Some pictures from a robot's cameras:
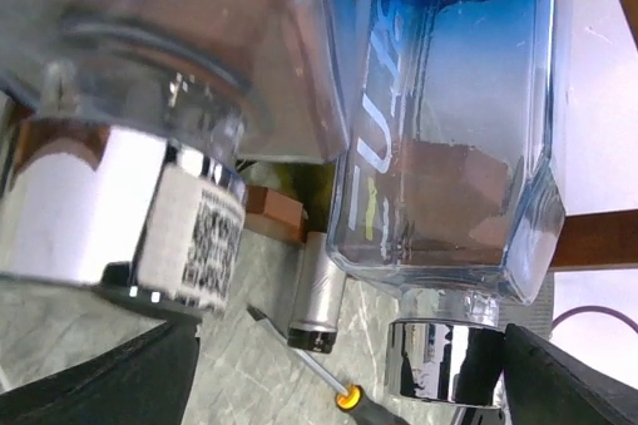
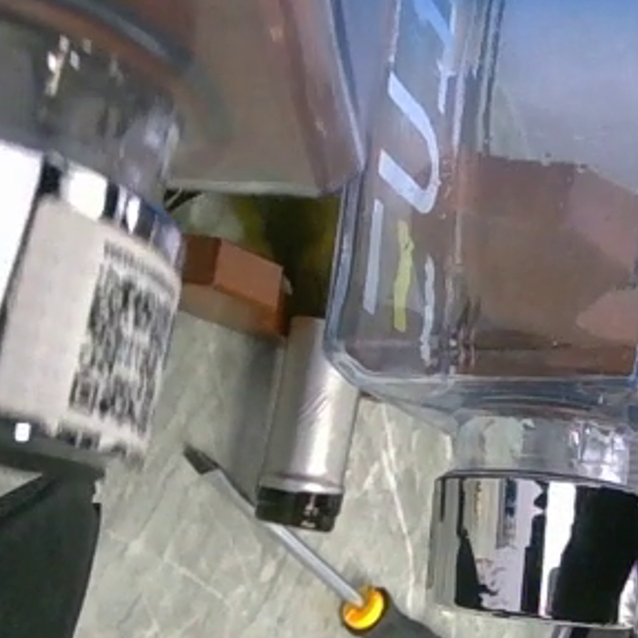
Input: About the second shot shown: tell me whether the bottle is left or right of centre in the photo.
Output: Right.
